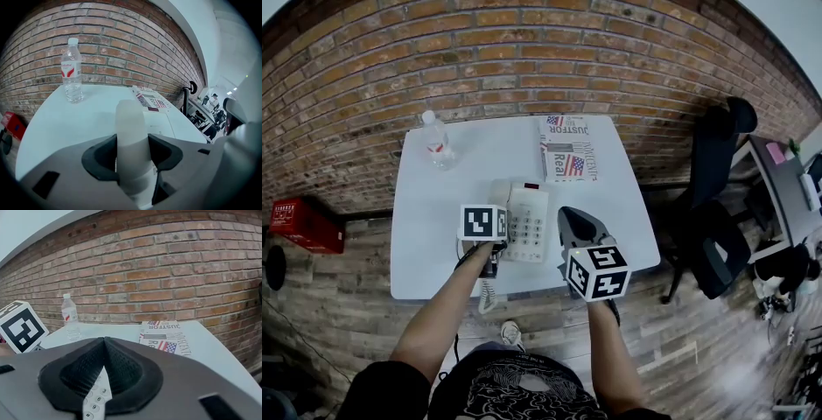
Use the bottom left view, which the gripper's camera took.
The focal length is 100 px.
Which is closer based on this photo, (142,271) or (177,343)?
(177,343)

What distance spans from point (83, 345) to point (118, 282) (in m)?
0.501

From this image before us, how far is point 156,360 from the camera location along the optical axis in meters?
0.082

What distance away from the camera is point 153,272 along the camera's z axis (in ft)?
1.677

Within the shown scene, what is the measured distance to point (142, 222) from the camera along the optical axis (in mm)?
421

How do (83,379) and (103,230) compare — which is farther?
(103,230)

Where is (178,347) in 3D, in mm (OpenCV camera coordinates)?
(155, 107, 339)

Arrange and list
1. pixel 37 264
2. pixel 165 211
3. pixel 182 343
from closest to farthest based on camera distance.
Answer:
1. pixel 182 343
2. pixel 165 211
3. pixel 37 264

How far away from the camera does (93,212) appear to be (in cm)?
35.9

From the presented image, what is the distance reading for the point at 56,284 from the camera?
23.29 inches

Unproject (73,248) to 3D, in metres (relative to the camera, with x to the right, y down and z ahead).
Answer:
(-0.367, -0.427, 0.493)

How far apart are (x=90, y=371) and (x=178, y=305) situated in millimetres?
559

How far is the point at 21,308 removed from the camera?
0.100 meters

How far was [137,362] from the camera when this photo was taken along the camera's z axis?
7.7cm

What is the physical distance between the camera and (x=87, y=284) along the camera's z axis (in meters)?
0.568

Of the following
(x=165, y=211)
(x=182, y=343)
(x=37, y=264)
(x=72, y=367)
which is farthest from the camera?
(x=37, y=264)

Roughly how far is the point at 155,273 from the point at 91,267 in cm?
36.8

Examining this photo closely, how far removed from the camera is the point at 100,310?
613 mm

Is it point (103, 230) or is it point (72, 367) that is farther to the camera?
point (103, 230)

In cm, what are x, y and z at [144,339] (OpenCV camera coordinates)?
(5.2, 9.2, 40.8)

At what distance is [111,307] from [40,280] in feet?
2.210

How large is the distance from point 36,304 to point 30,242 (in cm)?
56.2

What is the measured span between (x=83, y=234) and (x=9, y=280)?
4.080 feet
